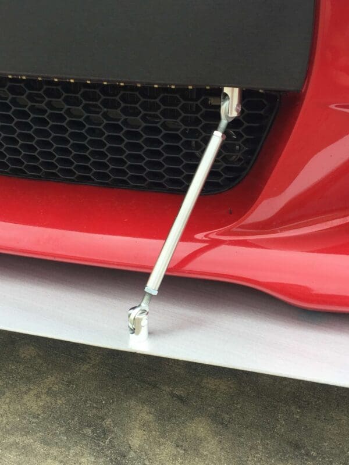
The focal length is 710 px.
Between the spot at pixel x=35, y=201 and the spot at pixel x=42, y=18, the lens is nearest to the spot at pixel x=42, y=18.
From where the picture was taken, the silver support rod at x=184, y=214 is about 26.8 inches away.
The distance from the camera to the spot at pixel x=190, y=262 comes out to 29.5 inches.
